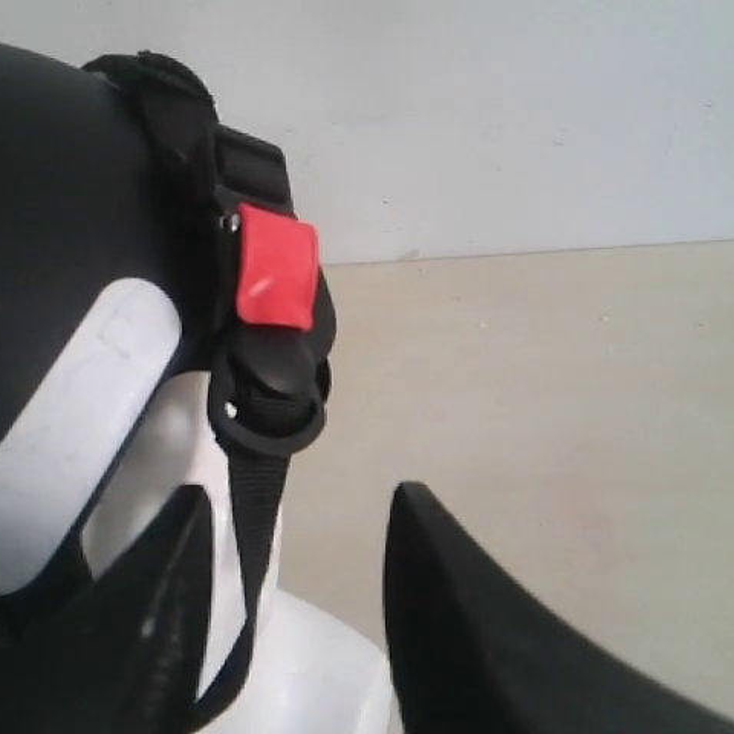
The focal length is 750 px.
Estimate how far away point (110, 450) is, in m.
0.15
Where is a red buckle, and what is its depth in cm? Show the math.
Pixel: (282, 253)
Edges: (276, 325), (280, 215)
Span in the image = √((280 − 276)² + (325 − 215)²) = 110 px
Actual span ≈ 2.4 cm
Depth = focal length × actual span ÷ span in the image = 750 × 2.4 ÷ 110 = 16.4 cm
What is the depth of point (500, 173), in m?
0.63
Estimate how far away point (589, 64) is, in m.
0.55
